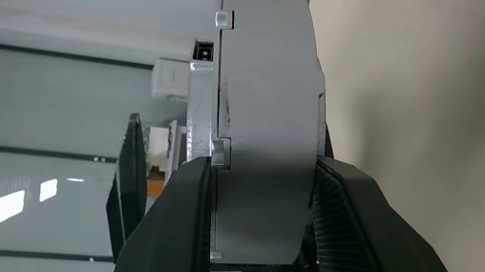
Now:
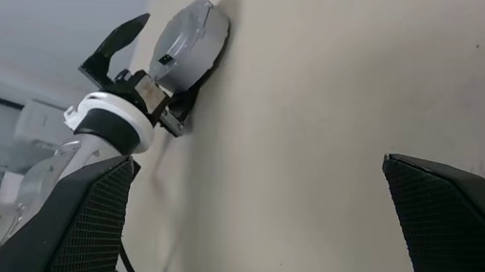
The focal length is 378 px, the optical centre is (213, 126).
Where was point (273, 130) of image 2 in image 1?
out of view
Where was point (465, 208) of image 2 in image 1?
on the gripper
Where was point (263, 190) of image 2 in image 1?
[407, 64]
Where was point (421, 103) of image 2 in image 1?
out of view
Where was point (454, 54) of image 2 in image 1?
out of view
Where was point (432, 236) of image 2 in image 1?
on the gripper
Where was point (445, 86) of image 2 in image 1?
out of view
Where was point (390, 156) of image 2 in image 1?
on the gripper
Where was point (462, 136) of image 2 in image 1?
out of view
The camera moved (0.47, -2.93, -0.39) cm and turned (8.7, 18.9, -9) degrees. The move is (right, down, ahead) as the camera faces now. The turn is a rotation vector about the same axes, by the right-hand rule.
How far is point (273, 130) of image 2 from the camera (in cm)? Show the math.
In image 1: out of view, so can't triangulate
Depth ~ 24.5 cm
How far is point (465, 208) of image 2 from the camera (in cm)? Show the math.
In image 1: it moves with the camera, so can't triangulate
Depth ~ 6.9 cm
